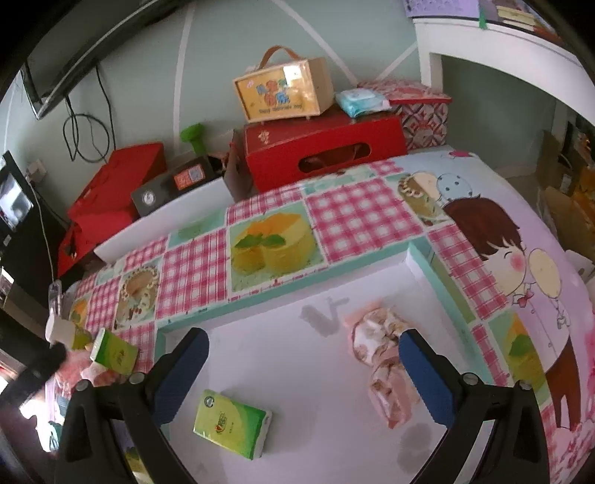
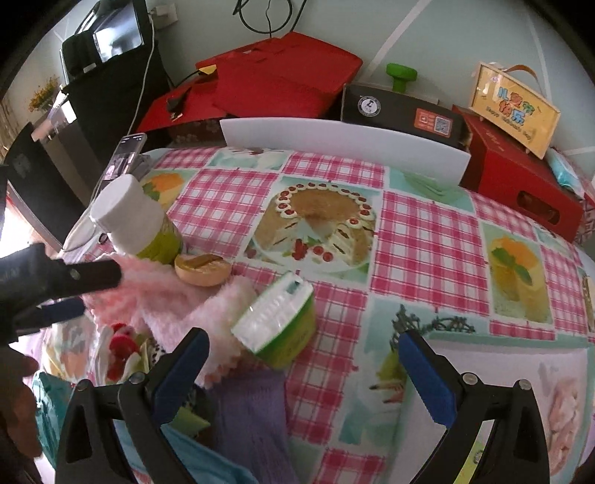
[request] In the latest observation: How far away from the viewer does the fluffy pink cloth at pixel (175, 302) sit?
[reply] That's 16.1cm.
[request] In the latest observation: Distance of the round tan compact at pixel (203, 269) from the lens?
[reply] The depth is 15.8cm.
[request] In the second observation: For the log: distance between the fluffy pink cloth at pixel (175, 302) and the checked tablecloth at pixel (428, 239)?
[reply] Roughly 23.1cm.
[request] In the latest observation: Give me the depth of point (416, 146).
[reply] I'd estimate 25.2cm.
